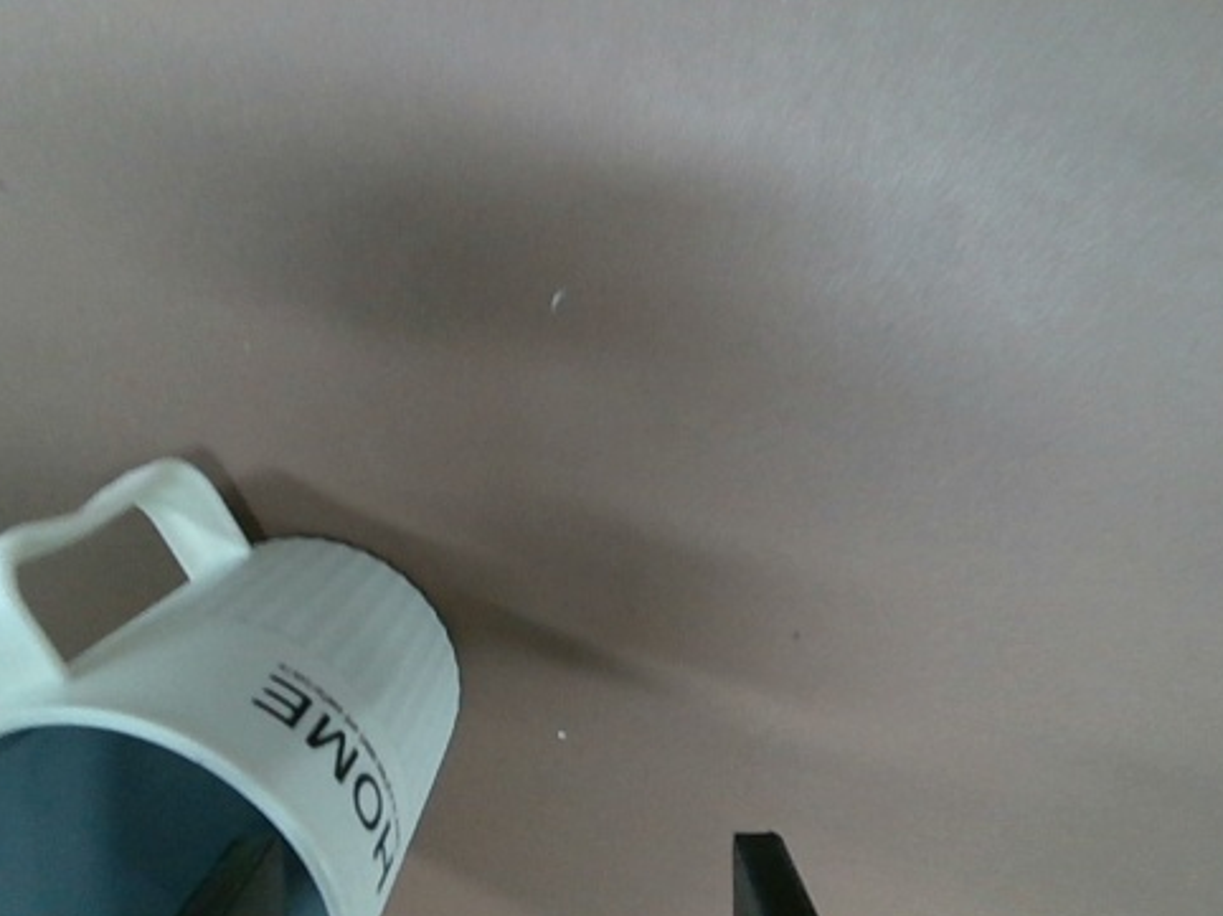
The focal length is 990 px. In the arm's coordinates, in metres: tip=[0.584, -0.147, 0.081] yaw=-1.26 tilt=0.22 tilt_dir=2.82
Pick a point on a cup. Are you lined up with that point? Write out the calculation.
Cup: pixel (242, 785)
Spot straight below the gripper: (576, 635)
Gap right in the picture ~ -0.043 m
Gap up in the picture ~ 0.015 m (measured parallel to the ground, though from here the point appears below the landing spot)
Picture right, in the arm's axes = (cos(yaw), sin(yaw)) = (cos(-1.26), sin(-1.26)) = (0.306, -0.952)
Picture up, in the arm's axes = (-sin(yaw), cos(yaw)) = (0.952, 0.306)
Move = gap right * picture right + gap up * picture up = -0.043 * (0.306, -0.952) + 0.015 * (0.952, 0.306) = (0.001, 0.046) m
New position = tip + move = (0.584, -0.147) + (0.001, 0.046) = (0.585, -0.101) m
Distance to move = sqrt(0.001**2 + 0.046**2) = 0.046 m
Lined up (within 0.02 m)? 0.046 >= 0.02, so no
